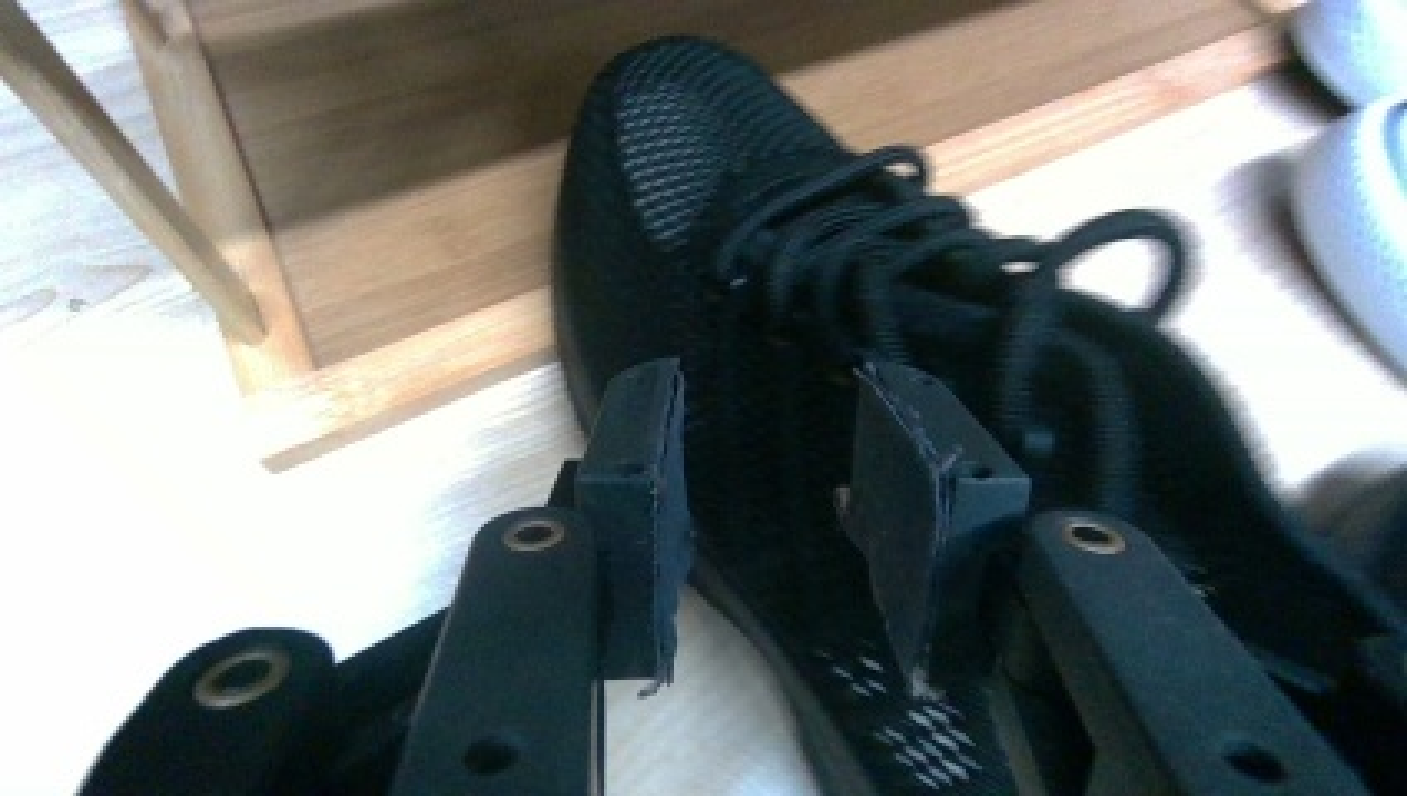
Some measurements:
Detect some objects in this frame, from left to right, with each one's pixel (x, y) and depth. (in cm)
1. wooden shoe rack: [363, 210]; 23.5 cm
2. white shoe: [1348, 197]; 24.6 cm

